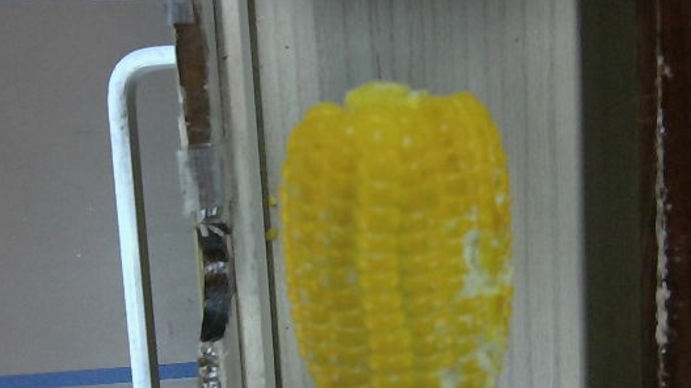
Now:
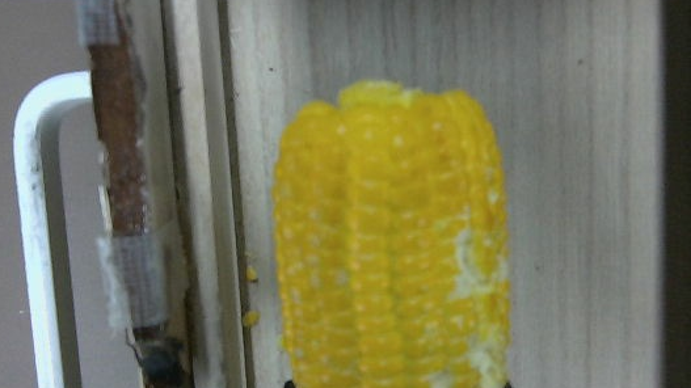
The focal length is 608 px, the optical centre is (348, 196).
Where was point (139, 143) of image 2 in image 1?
[206, 87]
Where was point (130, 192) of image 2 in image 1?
[200, 118]
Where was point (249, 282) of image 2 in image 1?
[270, 206]
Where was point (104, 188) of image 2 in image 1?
[182, 117]
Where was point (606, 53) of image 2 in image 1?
[536, 33]
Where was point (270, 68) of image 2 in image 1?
[286, 46]
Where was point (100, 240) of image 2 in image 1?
[179, 152]
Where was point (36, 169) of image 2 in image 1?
[123, 115]
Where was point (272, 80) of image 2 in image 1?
[287, 55]
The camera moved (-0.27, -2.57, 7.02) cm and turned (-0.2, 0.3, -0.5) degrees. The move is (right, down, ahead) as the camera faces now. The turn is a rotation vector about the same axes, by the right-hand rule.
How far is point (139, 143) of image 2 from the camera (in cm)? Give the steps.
Same point in image 1: (206, 87)
Lens distortion: small
Corrected for the turn = (206, 87) rotated by (0.2, -0.3, 0.5) degrees = (204, 83)
Shift in x = 204 − 139 = 65 px
Pixels from centre = 204 − 348 = -144 px
Depth = (focal length × move right − pixels from centre × move ahead) ÷ shift = (608 × (-0.27) − (-144) × 7.02) ÷ 65 = (-164.16 − (-1010.88)) ÷ 65 = 846.72 ÷ 65 = 13.0 cm
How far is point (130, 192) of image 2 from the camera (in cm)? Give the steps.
Same point in image 1: (200, 118)
Lens distortion: small
Corrected for the turn = (200, 118) rotated by (0.2, -0.3, 0.5) degrees = (197, 114)
Shift in y = 114 − 192 = -78 px
Pixels from centre = 114 − 196 = -82 px
Depth = (focal length × move down − pixels from centre × move ahead) ÷ shift = (608 × (-2.57) − (-82) × 7.02) ÷ (-78) = (-1562.56 − (-575.64)) ÷ (-78) = -986.92 ÷ (-78) = 12.7 cm
